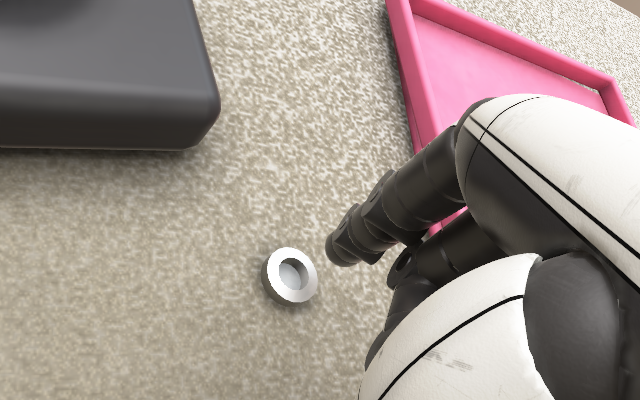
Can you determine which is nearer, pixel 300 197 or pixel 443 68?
pixel 300 197

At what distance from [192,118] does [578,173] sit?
0.776 feet

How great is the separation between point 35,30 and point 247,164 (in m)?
0.143

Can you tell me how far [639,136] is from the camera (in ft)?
0.380

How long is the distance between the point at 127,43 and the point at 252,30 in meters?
0.150

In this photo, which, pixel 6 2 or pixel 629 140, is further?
pixel 6 2

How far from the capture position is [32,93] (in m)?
0.264

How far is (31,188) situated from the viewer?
29.3cm

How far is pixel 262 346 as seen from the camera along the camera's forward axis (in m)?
0.323

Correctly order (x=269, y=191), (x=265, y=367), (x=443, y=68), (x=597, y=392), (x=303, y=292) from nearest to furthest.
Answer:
(x=597, y=392) → (x=265, y=367) → (x=303, y=292) → (x=269, y=191) → (x=443, y=68)

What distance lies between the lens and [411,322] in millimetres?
114

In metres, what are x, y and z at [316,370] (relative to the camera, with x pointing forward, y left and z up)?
(0.335, 0.002, -0.096)

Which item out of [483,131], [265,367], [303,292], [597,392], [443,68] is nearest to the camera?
[597,392]

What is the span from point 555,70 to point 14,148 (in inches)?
22.17

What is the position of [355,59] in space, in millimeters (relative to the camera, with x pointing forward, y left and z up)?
(491, -29, 116)

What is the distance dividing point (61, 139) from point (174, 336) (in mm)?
112

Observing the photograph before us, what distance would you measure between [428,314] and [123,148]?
9.80 inches

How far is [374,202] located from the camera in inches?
8.81

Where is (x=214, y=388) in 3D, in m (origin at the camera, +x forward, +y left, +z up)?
(0.298, 0.053, -0.094)

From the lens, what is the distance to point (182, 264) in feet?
1.048

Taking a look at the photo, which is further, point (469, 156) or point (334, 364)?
point (334, 364)

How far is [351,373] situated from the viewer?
0.347 meters

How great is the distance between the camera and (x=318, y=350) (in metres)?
0.342
